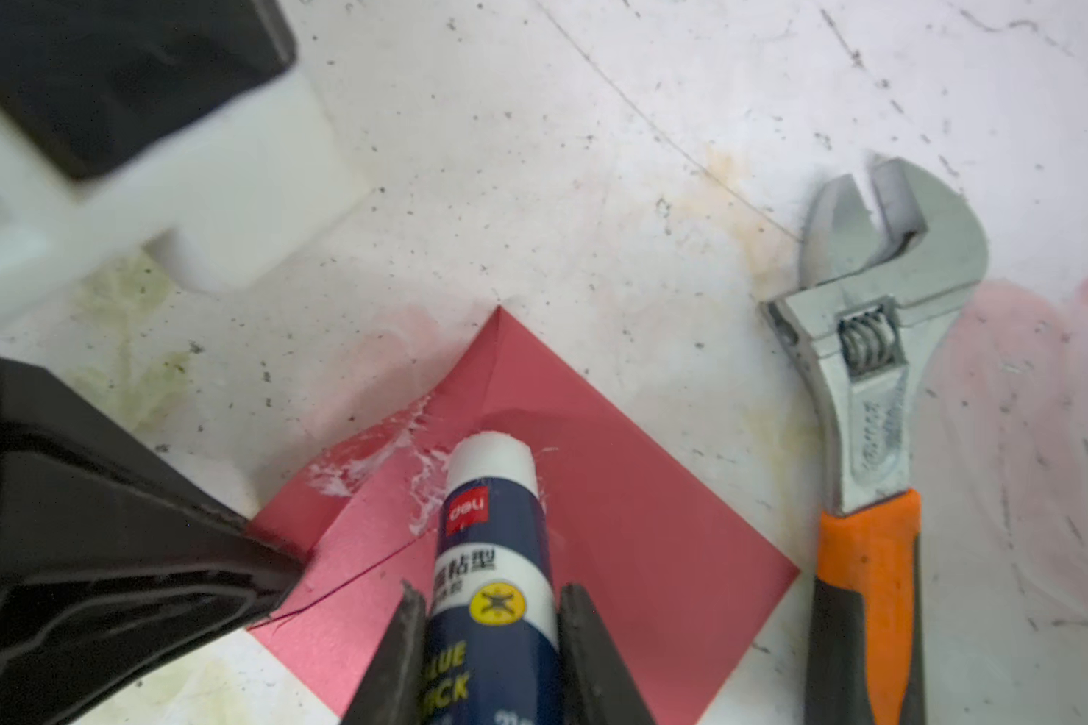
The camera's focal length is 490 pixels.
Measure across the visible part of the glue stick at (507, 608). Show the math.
Real size ≈ 2.2 cm
Opposite edges: (431, 608), (555, 608)
Size in the image = 555 - 431 = 124 px
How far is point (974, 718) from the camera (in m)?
0.137
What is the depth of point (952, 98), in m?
0.147
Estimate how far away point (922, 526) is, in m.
0.140
